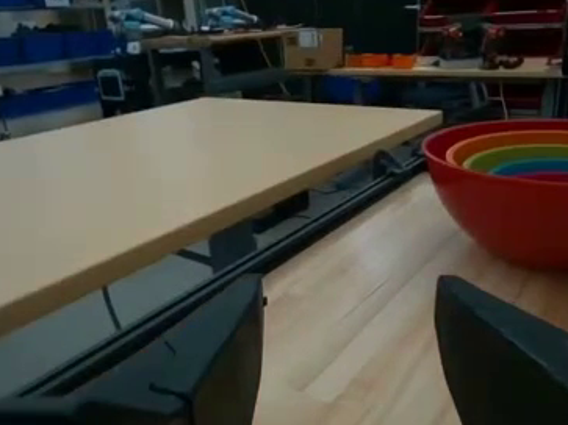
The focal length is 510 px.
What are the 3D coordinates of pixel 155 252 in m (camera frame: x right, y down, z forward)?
(-0.133, 0.042, 0.537)

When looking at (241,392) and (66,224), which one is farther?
(66,224)

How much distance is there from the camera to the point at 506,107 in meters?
3.181

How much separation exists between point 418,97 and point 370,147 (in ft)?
9.402

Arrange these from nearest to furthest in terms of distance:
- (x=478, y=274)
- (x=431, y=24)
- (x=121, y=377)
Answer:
(x=121, y=377) → (x=478, y=274) → (x=431, y=24)

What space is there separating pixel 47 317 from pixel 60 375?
0.159 meters

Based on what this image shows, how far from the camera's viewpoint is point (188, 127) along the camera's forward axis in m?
1.070

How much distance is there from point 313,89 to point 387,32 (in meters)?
1.273

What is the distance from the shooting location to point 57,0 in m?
4.461

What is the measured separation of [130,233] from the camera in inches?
21.66

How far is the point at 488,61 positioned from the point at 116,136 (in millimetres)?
2368

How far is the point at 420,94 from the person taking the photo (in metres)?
3.498

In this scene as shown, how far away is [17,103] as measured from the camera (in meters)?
4.180

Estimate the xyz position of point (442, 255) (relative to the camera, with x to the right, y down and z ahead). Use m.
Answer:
(0.167, 0.045, 0.525)

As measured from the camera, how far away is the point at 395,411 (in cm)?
32.2

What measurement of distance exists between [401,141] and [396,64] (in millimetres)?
2188

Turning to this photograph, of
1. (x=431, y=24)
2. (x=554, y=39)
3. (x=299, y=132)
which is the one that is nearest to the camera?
(x=299, y=132)

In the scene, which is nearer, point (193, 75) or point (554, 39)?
point (554, 39)

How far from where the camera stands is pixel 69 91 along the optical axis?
14.700 feet

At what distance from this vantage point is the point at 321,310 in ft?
1.467

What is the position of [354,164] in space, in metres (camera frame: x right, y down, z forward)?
(0.114, -0.076, 0.807)

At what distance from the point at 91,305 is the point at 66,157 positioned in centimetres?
45.8
